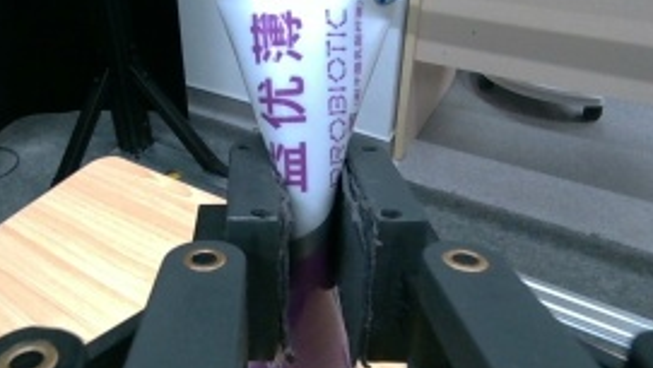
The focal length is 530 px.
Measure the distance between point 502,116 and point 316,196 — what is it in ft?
5.795

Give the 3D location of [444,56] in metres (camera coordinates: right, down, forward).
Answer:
(0.289, -0.320, 1.332)

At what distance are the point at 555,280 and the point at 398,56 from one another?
2.099 feet

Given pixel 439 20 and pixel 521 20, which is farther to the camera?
pixel 439 20

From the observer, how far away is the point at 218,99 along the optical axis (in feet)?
5.564

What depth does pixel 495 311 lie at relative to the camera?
0.065 m

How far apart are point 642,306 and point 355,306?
50.46 inches

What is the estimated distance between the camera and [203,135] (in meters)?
1.659

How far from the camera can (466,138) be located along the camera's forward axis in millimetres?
1650

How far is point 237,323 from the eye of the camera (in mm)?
59

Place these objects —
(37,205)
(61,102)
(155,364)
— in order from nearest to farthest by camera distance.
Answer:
(155,364)
(37,205)
(61,102)

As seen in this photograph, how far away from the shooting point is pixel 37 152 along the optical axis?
1618 millimetres

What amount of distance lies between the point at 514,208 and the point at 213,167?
0.806m

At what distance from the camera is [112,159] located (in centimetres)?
54.8

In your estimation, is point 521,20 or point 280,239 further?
point 521,20

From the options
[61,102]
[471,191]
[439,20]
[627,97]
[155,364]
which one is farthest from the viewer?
[61,102]

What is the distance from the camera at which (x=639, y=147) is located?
63.71 inches

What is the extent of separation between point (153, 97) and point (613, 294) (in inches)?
47.99

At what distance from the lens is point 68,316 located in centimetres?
38.7

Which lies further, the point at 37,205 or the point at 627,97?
the point at 627,97

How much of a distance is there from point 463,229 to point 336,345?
1283mm

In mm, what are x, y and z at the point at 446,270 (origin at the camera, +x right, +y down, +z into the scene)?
(15, 11, 71)

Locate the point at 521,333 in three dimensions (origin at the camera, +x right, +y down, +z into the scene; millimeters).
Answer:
(21, 16, 62)
